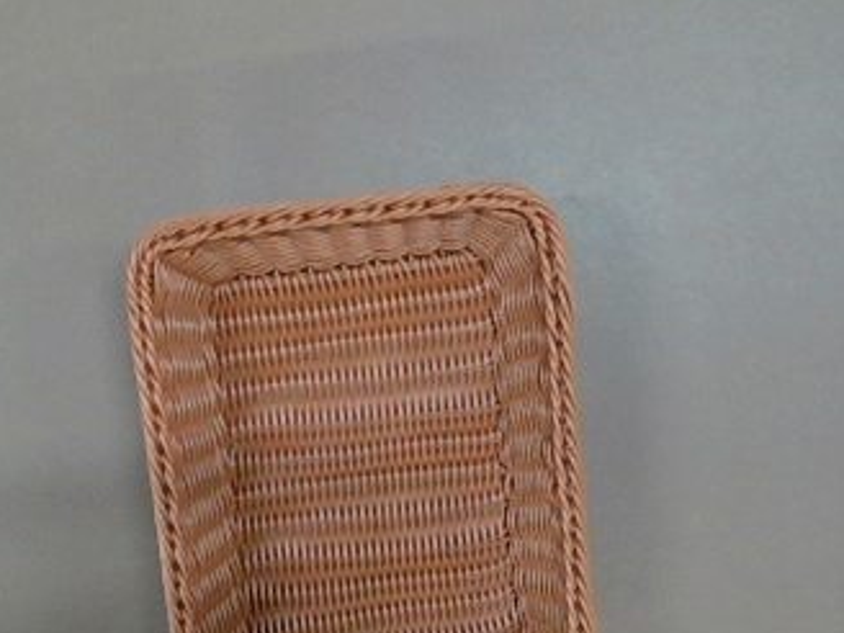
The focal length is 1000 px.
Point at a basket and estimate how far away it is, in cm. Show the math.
Position in the image: (358, 361)
Edges: (157, 515), (579, 469)
Size in pixels = sqrt((579 - 157)^2 + (515 - 469)^2) = 424 px
True size ≈ 24.1 cm
Depth = focal length * true size / size in pixels = 1000 * 24.1 / 424 = 56.8 cm
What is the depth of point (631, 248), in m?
0.606
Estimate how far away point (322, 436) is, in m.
0.619
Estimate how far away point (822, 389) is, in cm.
61.7
